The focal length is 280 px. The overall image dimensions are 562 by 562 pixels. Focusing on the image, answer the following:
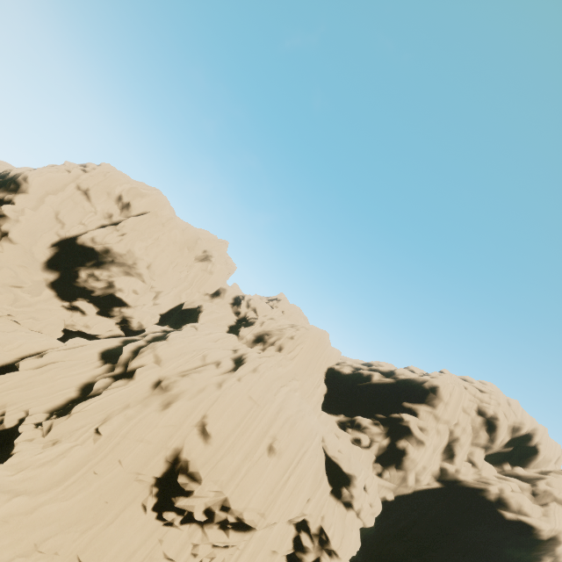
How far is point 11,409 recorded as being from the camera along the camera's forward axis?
68.1 feet

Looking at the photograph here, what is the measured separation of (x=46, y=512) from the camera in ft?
53.1

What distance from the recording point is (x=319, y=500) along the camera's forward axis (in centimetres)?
2592

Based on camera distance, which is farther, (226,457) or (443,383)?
(443,383)

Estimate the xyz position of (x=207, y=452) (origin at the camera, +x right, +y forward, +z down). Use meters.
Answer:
(-5.72, 21.94, 13.40)

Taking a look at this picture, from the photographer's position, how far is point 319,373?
40781 millimetres

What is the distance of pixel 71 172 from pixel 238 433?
111 feet

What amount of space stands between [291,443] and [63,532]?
51.5 feet

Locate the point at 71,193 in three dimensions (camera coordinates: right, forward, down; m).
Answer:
(-23.99, 32.19, -10.01)

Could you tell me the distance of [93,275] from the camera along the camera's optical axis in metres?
36.2

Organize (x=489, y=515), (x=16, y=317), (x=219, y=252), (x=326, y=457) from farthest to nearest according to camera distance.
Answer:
(x=219, y=252)
(x=16, y=317)
(x=489, y=515)
(x=326, y=457)

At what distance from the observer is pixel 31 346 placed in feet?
96.7

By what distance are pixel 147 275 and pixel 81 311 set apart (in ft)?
34.0

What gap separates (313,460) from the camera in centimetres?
2498

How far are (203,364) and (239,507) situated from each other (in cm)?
1283

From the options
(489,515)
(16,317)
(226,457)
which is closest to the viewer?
(226,457)

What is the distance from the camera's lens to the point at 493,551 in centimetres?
3114

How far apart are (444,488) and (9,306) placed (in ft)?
179

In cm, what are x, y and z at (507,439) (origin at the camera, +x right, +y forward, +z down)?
(2759, 3416, 1927)

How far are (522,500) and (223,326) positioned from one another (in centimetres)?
3974

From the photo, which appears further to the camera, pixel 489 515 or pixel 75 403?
pixel 489 515

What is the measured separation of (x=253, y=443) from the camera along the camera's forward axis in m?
23.3
